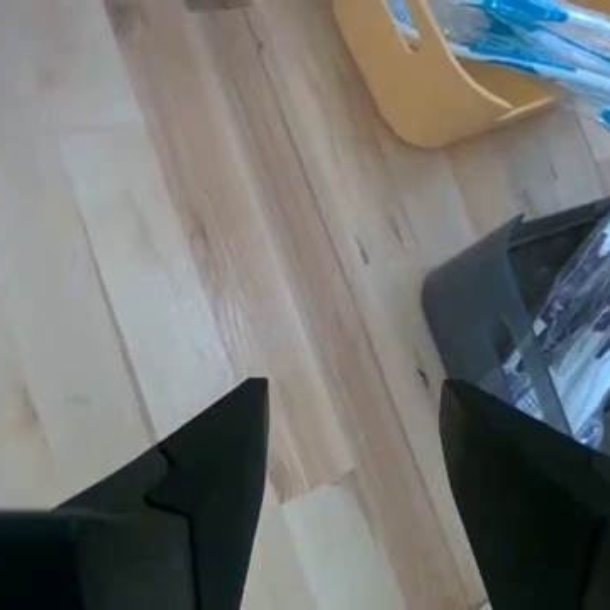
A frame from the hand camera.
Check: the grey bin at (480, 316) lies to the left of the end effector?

No.

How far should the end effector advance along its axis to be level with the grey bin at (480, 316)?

~16.0 cm.

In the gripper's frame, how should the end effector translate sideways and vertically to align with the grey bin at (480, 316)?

Right by 7.7 cm; down by 4.4 cm.

